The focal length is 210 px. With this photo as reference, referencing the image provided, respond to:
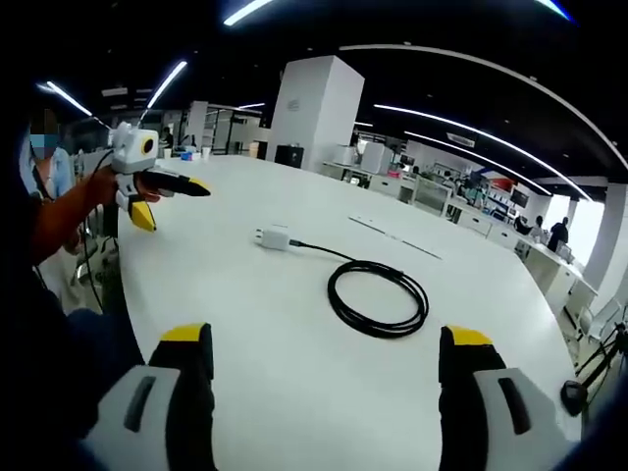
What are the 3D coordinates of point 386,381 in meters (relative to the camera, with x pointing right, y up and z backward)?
(0.063, -0.142, -0.170)

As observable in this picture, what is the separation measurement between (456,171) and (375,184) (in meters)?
4.092

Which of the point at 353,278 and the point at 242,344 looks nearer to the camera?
the point at 242,344

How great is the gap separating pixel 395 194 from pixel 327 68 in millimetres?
2192

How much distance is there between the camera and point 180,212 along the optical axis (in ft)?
1.392

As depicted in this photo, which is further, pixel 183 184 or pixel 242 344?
pixel 183 184

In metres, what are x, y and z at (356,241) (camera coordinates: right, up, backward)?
(0.075, -0.002, -0.468)

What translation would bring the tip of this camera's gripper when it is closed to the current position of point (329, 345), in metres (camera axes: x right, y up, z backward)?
(-0.005, -0.058, -0.077)

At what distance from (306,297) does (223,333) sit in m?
0.120

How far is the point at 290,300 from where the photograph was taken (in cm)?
25.9

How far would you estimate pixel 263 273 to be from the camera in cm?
29.8

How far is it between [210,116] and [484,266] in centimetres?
745.7

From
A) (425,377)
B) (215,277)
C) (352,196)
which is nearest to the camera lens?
(425,377)

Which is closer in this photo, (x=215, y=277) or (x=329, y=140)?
(x=215, y=277)

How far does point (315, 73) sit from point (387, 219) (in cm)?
307.6

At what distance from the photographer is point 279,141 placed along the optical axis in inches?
121.61

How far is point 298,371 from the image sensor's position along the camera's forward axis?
16.9cm

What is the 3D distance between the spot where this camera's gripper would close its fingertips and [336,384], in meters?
0.086

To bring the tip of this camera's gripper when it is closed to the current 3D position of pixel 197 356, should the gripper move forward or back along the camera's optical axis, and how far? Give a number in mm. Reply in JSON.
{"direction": "back", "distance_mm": 60}

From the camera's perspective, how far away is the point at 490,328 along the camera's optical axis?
253 mm

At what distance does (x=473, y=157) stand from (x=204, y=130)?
8.384 meters

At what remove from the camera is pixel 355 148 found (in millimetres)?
2716

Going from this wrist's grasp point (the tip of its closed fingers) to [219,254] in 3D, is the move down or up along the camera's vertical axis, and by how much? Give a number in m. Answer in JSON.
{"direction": "up", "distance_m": 0.033}

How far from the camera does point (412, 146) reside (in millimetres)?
5337

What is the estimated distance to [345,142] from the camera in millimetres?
3300

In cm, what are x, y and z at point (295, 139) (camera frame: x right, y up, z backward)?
(-42.3, 154.6, -290.8)

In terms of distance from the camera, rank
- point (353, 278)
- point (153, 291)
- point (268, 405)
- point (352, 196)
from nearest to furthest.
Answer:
point (268, 405)
point (153, 291)
point (353, 278)
point (352, 196)
